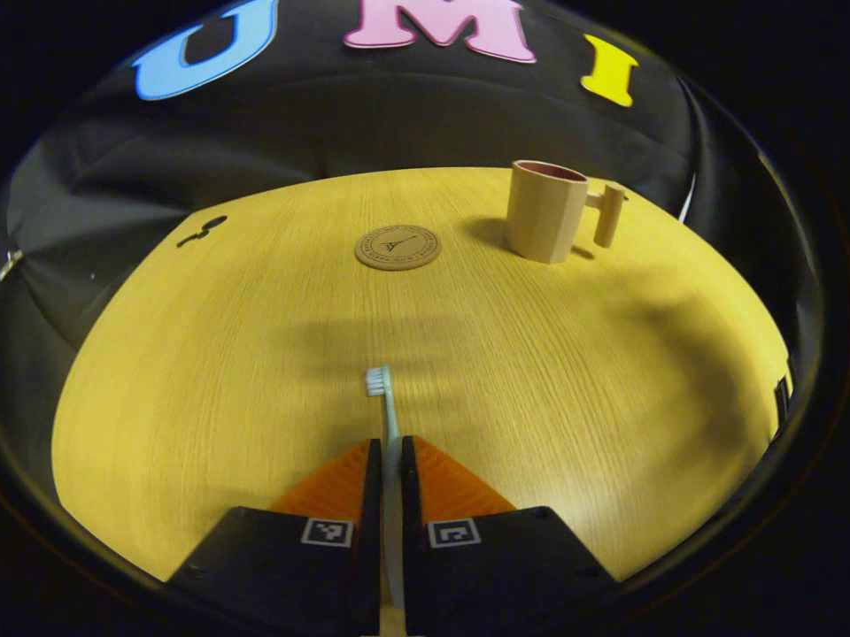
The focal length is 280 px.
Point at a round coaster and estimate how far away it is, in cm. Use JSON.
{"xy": [396, 246], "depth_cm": 29.4}
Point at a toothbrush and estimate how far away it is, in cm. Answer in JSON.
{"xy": [391, 461], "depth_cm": 12.7}
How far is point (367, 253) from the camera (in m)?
0.288
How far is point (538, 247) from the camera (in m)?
0.248
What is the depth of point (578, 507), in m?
0.105
